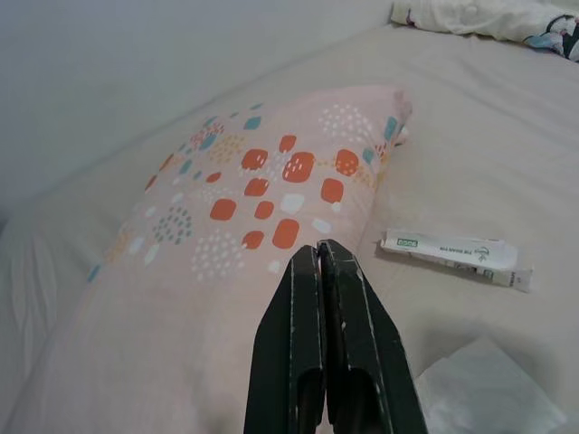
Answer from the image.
**Question:** Could you check which is nearer to the camera, point (440, 75) or point (523, 181)?
**Answer:** point (523, 181)

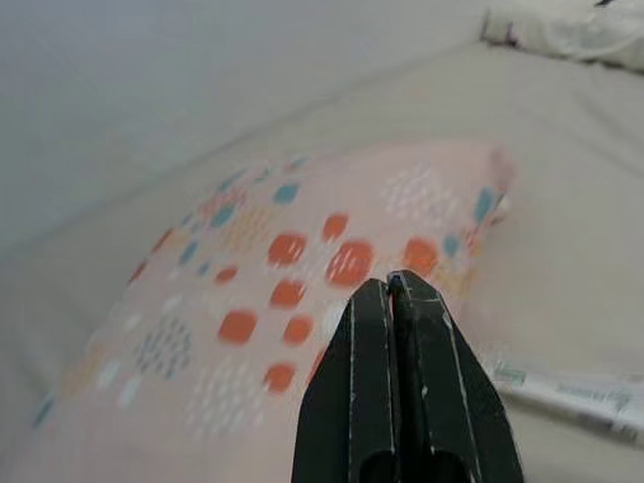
**Question:** Could you check which is nearer to the camera, point (638, 207) or point (399, 371)?
**Answer:** point (399, 371)

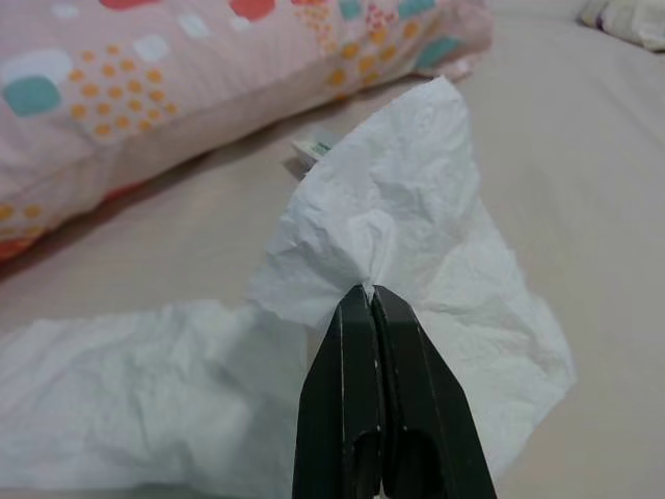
**Question:** Could you check which is nearer to the camera, point (428, 35) or point (223, 280)?
**Answer:** point (223, 280)

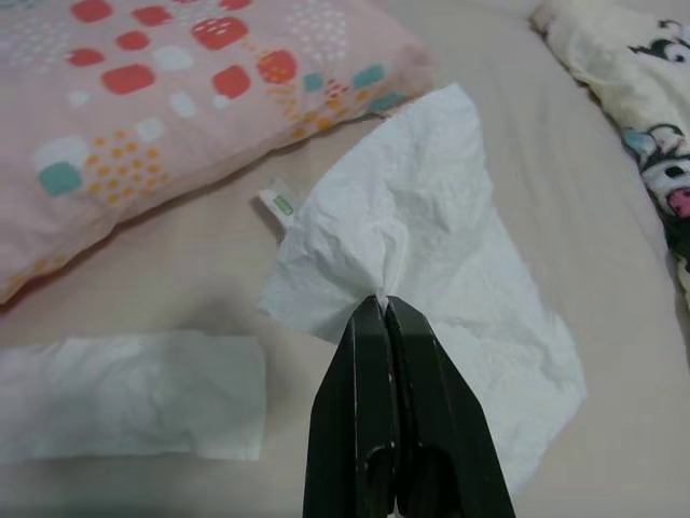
**Question:** Could you check which is nearer to the camera, point (648, 452) or point (457, 255)?
**Answer:** point (457, 255)

